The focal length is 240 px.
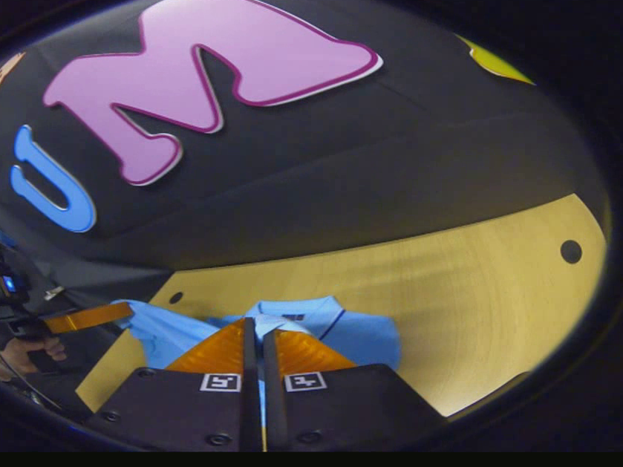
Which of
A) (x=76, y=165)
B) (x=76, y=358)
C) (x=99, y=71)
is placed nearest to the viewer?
(x=99, y=71)

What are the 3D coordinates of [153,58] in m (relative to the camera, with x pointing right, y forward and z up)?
(-0.172, 0.162, 0.248)

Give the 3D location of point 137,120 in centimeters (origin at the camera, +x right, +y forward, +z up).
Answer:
(-22.7, 22.5, 18.0)

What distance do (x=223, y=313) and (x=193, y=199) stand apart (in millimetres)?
311

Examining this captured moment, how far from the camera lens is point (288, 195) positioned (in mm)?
364

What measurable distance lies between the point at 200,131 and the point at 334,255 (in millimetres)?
376

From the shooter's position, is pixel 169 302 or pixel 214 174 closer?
pixel 214 174

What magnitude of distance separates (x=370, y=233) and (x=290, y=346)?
0.373 m

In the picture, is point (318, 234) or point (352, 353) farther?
point (318, 234)

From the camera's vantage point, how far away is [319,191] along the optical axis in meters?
0.357

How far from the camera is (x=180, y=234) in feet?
1.470

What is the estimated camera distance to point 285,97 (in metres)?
0.231

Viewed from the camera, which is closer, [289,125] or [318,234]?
[289,125]

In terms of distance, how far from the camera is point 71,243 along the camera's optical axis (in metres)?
0.391

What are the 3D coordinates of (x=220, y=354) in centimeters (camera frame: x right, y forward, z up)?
(-3.7, 8.8, -6.2)

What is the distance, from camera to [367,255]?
46.8 cm

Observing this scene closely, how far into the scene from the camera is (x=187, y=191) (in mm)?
345

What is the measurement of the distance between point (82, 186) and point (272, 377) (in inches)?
19.97

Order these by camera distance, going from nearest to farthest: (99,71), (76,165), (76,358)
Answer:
(99,71), (76,165), (76,358)

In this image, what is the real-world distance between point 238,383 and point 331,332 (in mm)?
318

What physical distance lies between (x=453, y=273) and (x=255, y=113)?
400 millimetres

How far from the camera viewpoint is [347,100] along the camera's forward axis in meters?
0.235

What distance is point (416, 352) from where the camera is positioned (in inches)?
10.68
